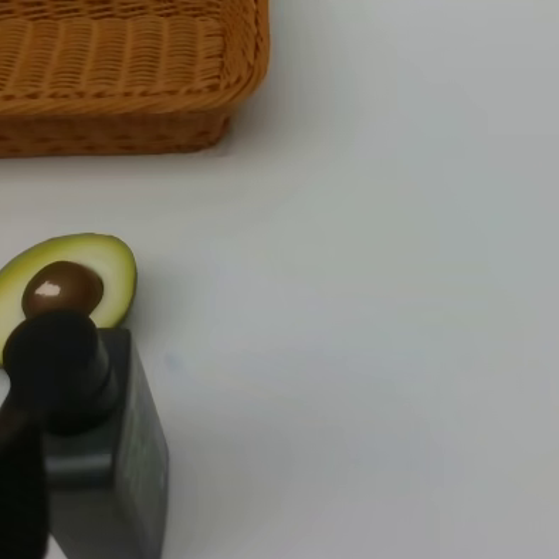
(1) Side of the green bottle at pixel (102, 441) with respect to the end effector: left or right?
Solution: Left, judging by the image.
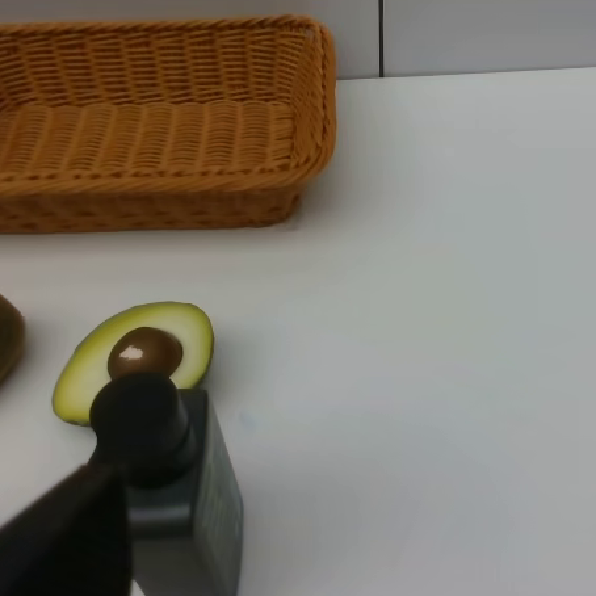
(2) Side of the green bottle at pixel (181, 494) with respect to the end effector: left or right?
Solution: Left, judging by the image.
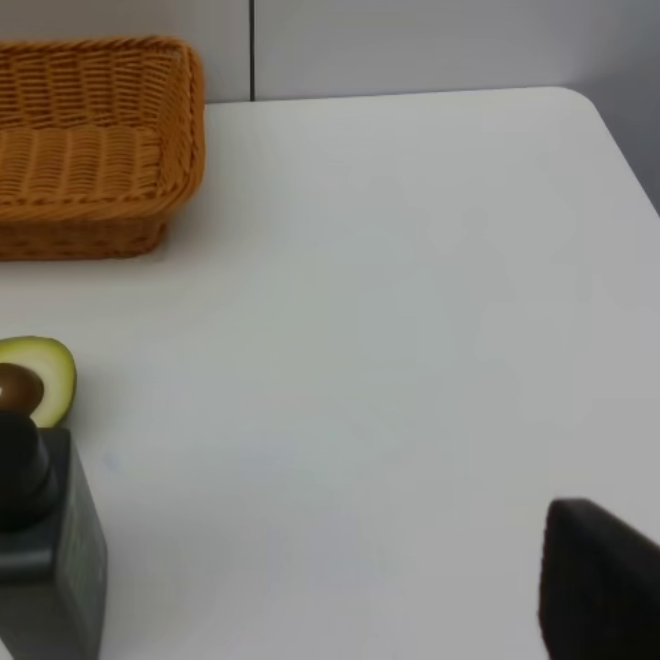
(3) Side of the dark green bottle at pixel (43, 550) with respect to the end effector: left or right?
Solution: Left, judging by the image.
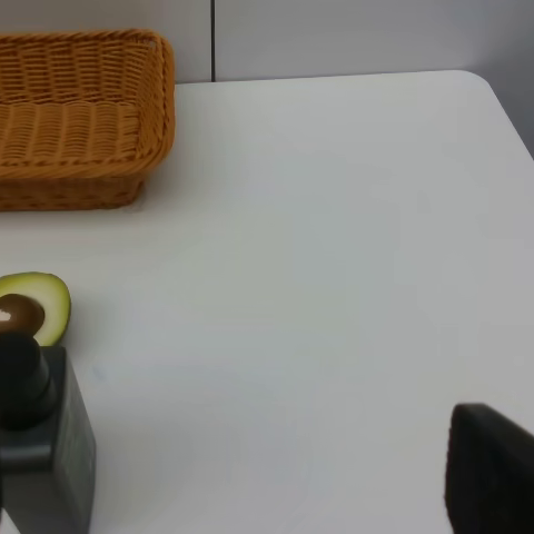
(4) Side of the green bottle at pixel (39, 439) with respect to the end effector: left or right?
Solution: Left, judging by the image.
